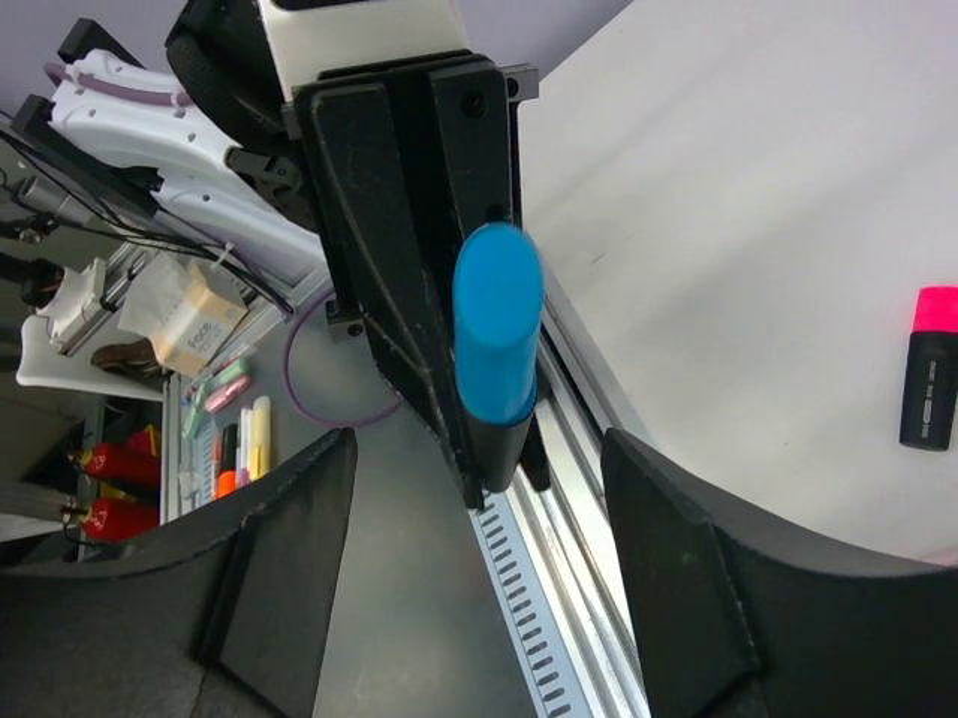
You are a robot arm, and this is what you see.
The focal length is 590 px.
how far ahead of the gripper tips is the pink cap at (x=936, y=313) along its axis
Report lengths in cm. 17.8 centimetres ahead.
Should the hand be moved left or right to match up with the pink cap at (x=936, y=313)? Hmm, right.
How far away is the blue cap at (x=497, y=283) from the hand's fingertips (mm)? 57 millimetres from the fingertips.
